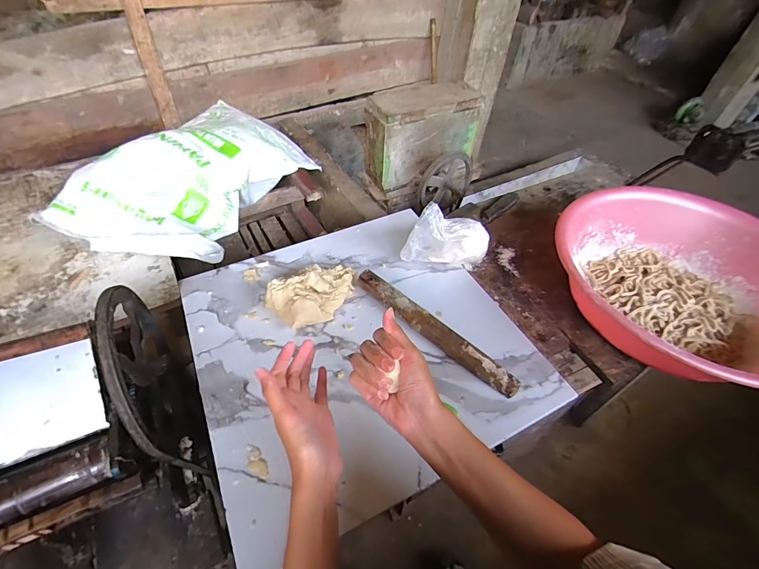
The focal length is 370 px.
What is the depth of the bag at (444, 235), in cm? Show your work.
Opposite edges: (412, 229), (483, 258)
Physical span ≈ 14.3 cm
Span in pixels = √((483 - 412)² + (258 - 229)²) = 77 px
Depth = focal length · physical span / span in pixels = 370 · 14.3 / 77 = 68.7 cm
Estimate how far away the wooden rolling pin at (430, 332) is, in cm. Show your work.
Opposite edges: (358, 275), (517, 392)
Physical span ≈ 31.9 cm
Span in pixels = √((517 - 358)² + (392 - 275)²) = 197 px
Depth = focal length · physical span / span in pixels = 370 · 31.9 / 197 = 59.9 cm
